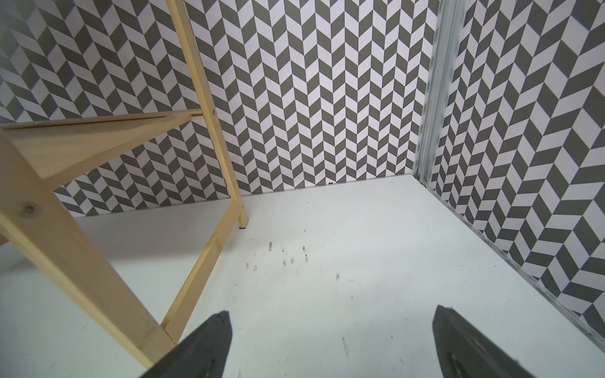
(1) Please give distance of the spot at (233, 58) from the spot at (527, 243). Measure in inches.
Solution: 22 inches
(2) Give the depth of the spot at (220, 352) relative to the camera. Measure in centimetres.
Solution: 9 centimetres
